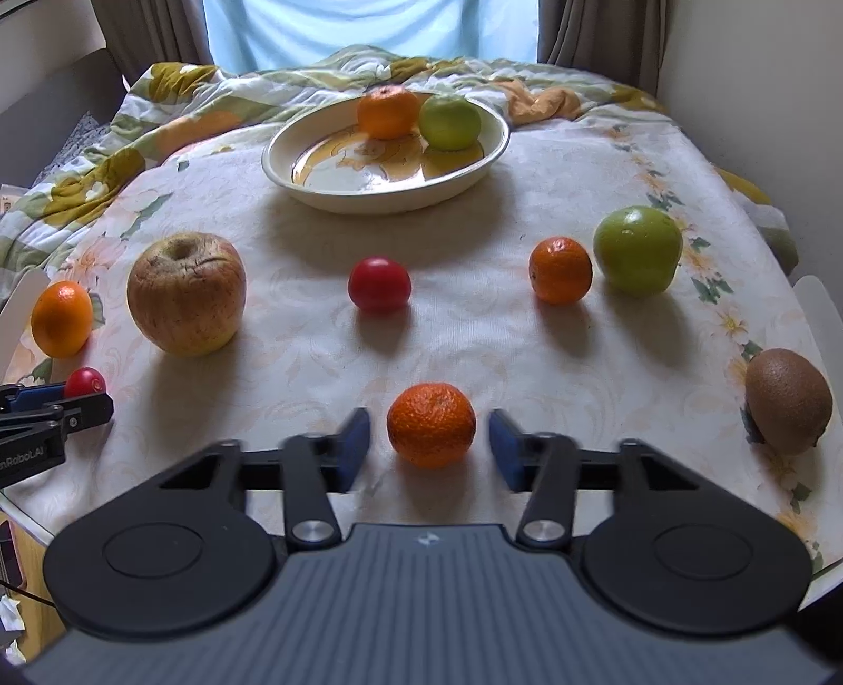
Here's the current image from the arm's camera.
Operator: To place a cup beside the pale apple on the side away from the small red fruit seen at (379, 281), should it go left or right of the pale apple in the image?
Robot: left
Operator: With only leftward moves allowed in the camera's view, which of the small red fruit seen at (379, 281) or the pale apple should be moved to close the gap between them?
Robot: the small red fruit
